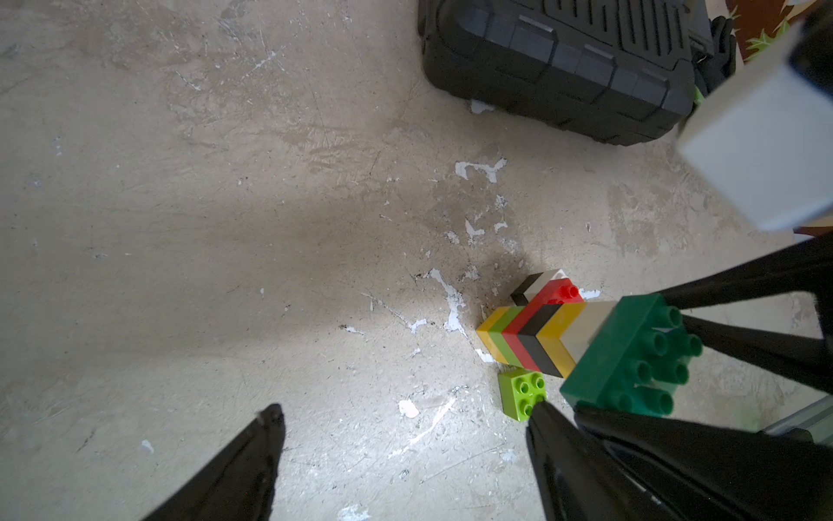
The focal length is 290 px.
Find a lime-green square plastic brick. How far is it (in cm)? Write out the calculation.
Location: (522, 384)
Edges: (501, 398), (545, 390)
Span in the image = √((545 − 501)² + (398 − 390)²) = 45 px
True span ≈ 3.7 cm
Distance from the camera = focal length × true span ÷ span in the image = 290 × 3.7 ÷ 45 = 23.8 cm
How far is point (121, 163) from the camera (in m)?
0.193
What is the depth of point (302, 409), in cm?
20.4
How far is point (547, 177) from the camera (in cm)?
31.1
